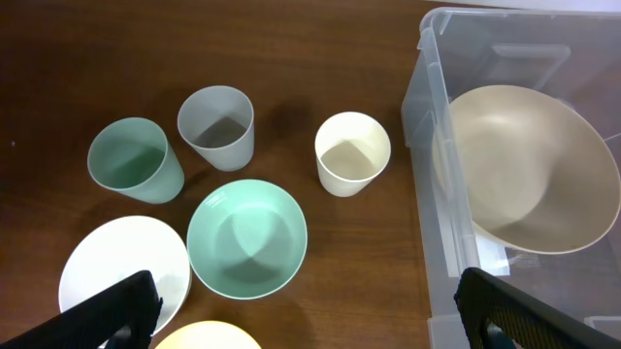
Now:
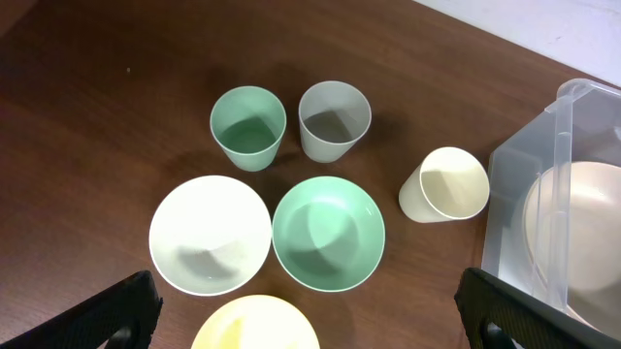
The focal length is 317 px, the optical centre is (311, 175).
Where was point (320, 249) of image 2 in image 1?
[254, 256]
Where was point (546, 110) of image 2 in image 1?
[419, 48]
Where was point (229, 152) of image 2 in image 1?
[120, 191]
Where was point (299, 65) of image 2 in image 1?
[189, 84]
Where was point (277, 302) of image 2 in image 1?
[212, 325]
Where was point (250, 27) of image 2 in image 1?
[131, 63]
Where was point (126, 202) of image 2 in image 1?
[41, 276]
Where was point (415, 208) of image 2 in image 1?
[331, 184]
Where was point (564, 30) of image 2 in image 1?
out of view
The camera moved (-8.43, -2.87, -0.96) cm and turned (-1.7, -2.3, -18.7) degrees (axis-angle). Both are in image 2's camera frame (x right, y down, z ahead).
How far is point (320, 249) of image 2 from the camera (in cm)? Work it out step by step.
In image 1: (254, 256)
Lens distortion: small
Without the rotation = (254, 256) rotated by (1.7, 2.3, 18.7) degrees = (246, 225)
Parallax in x = 246 - 320 = -74 px
Pixels from centre = 246 - 311 = -65 px
Depth = (focal length · move right - pixels from centre · move ahead) / parallax = (317 · (-8.43) - (-65) · (-0.96)) / (-74) = (-2672.31 - 62.4) / (-74) = -2734.71 / (-74) = 37.0 cm
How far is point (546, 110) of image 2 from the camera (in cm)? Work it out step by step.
In image 1: (419, 48)
Lens distortion: small
Without the rotation = (419, 48) rotated by (1.7, 2.3, 18.7) degrees = (472, 80)
Parallax in x = 472 - 546 = -74 px
Pixels from centre = 472 - 311 = 161 px
Depth = (focal length · move right - pixels from centre · move ahead) / parallax = (317 · (-8.43) - 161 · (-0.96)) / (-74) = (-2672.31 - (-154.56)) / (-74) = -2517.75 / (-74) = 34.0 cm
